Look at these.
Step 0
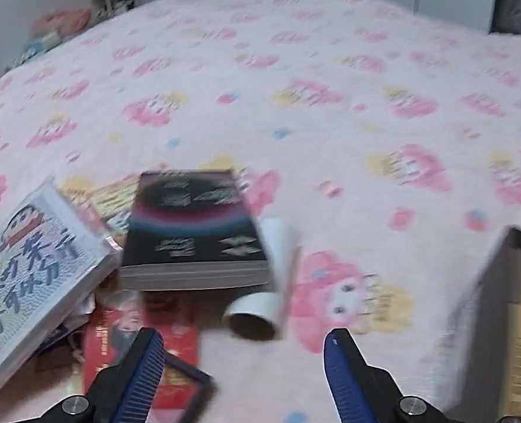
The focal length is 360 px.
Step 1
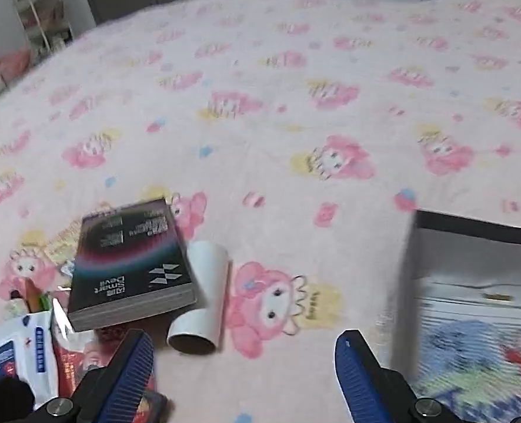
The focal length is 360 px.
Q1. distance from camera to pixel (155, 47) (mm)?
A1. 808 mm.

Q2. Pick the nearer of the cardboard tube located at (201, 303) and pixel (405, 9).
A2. The cardboard tube located at (201, 303).

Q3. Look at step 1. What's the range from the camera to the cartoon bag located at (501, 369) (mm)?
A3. 202 mm.

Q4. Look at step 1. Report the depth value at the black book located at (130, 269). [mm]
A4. 285 mm.

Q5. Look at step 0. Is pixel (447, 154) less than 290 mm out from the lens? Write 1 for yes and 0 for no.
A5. 0

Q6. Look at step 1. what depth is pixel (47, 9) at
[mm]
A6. 1871 mm.

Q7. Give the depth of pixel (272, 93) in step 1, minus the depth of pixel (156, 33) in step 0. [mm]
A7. -252 mm.

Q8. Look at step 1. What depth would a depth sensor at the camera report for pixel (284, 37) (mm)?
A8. 740 mm.

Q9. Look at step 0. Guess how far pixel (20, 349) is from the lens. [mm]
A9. 208 mm.

